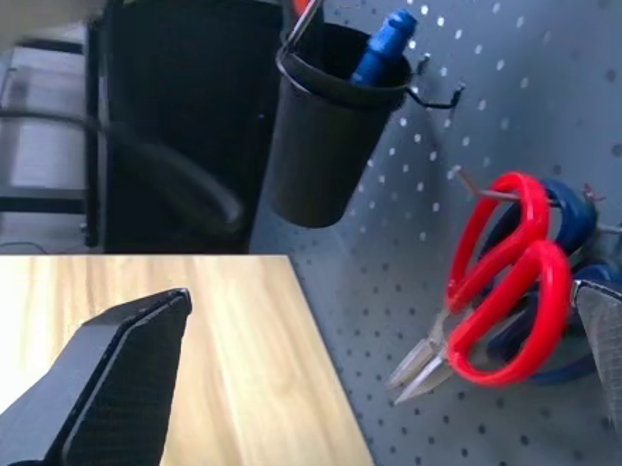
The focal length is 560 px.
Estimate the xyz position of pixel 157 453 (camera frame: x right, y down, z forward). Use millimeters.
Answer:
(-24, 35, 87)

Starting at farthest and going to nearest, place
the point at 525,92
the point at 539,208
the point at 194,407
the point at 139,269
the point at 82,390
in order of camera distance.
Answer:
the point at 139,269, the point at 194,407, the point at 525,92, the point at 539,208, the point at 82,390

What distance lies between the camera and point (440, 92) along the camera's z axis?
354 millimetres

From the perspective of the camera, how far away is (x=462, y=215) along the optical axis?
32.9 cm

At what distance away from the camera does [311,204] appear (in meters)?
0.373

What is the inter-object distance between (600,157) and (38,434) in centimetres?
24.3

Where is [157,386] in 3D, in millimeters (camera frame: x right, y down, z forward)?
(-24, 24, 87)

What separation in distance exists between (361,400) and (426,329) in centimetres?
12.4

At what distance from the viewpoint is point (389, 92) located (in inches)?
12.43

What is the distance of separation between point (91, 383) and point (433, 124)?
322 mm

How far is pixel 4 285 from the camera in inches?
19.82

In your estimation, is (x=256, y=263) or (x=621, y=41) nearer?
(x=621, y=41)

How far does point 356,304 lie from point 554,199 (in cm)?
24.9

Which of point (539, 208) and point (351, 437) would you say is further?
point (351, 437)

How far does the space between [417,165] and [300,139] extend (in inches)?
3.41

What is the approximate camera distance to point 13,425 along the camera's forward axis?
64mm

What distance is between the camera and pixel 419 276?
1.227 ft

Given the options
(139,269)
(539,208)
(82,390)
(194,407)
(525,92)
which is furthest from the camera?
(139,269)

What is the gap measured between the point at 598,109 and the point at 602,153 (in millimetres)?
20

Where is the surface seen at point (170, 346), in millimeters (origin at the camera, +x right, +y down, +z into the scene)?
(-24, 20, 95)

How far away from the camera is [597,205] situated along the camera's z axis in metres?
0.239

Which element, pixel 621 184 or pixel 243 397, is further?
pixel 243 397

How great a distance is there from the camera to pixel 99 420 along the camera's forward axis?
0.068 m
